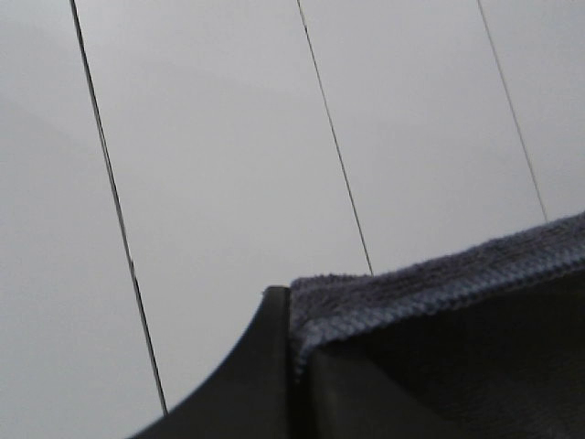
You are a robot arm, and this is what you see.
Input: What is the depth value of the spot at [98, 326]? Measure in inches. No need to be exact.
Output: 28 inches
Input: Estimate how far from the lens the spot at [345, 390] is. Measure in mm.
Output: 71 millimetres
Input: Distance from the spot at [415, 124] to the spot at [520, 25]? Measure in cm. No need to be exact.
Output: 35 centimetres
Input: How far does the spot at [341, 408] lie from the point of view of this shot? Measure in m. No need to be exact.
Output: 0.07 metres
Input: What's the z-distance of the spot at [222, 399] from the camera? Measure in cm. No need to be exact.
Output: 7 centimetres
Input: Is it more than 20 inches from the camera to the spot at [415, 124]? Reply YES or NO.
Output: YES
